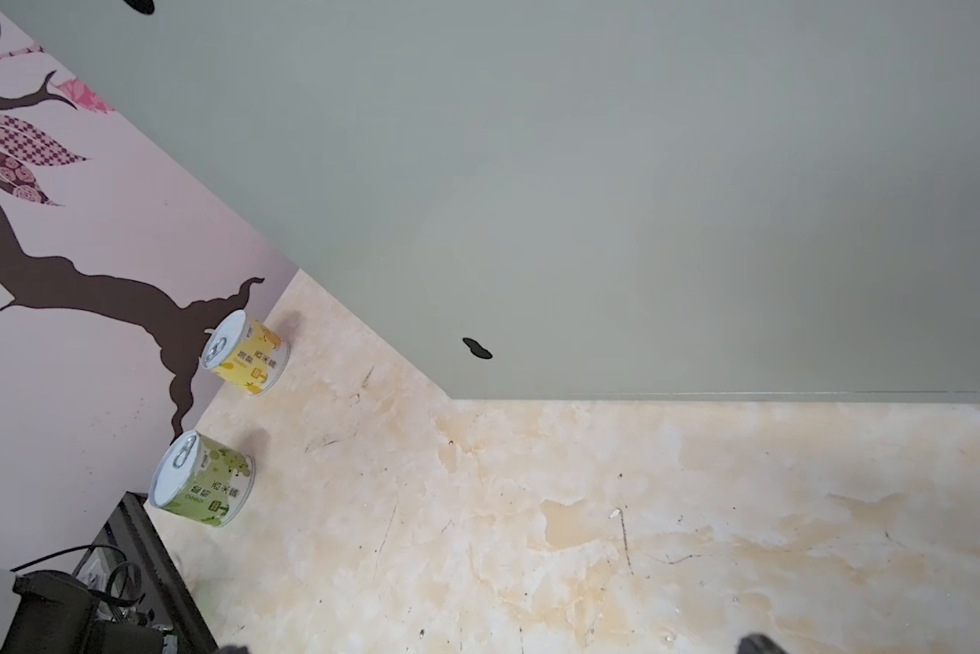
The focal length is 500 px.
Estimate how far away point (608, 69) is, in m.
0.140
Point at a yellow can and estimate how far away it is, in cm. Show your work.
Pixel: (244, 354)
Edge pixels: (213, 331), (278, 377)
Size in pixels = sqrt((278 - 213)^2 + (377 - 331)^2) = 80 px
True size ≈ 9.2 cm
Depth = focal length * true size / size in pixels = 500 * 9.2 / 80 = 57.5 cm
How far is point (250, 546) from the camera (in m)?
0.463
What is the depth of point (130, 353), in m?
0.647
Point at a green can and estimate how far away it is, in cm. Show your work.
Pixel: (200, 486)
Edge pixels: (161, 461), (244, 501)
Size in pixels = sqrt((244 - 161)^2 + (501 - 461)^2) = 92 px
True size ≈ 9.1 cm
Depth = focal length * true size / size in pixels = 500 * 9.1 / 92 = 49.5 cm
